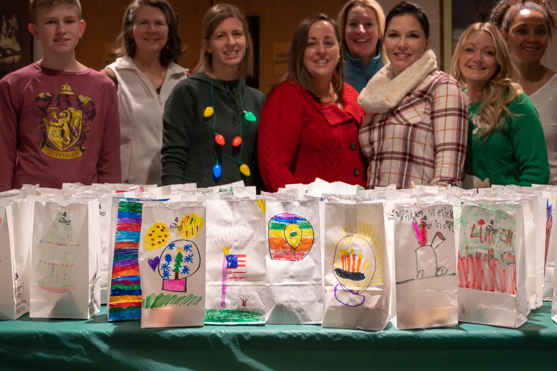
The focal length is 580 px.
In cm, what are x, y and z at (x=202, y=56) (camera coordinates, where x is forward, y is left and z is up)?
(223, 29, 50)

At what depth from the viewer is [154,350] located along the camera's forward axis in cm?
107

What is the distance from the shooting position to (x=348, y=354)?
1.04 metres

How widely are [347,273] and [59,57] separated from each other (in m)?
1.59

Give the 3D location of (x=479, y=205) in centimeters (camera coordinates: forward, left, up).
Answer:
(108, -38, -4)

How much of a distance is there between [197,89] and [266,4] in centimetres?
205

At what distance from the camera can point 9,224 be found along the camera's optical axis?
112cm

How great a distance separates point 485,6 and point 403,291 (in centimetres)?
335

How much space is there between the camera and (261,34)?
13.2 ft

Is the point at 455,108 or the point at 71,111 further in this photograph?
the point at 71,111

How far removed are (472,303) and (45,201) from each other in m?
0.84

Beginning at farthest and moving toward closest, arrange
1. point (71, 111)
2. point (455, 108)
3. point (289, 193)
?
point (71, 111) > point (455, 108) > point (289, 193)

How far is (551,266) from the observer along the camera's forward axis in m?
1.21

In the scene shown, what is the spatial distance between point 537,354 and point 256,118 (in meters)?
1.42

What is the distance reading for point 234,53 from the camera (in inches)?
85.3

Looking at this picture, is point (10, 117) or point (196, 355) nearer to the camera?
point (196, 355)

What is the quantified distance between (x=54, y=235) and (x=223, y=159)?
104cm

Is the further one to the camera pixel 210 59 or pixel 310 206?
pixel 210 59

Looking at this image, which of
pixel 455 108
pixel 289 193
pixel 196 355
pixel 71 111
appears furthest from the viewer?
pixel 71 111

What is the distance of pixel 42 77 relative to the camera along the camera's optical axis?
2140 mm

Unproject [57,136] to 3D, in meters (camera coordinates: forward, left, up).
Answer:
(2.11, 0.79, 0.18)

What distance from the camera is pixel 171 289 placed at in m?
1.08

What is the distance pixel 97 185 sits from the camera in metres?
1.54
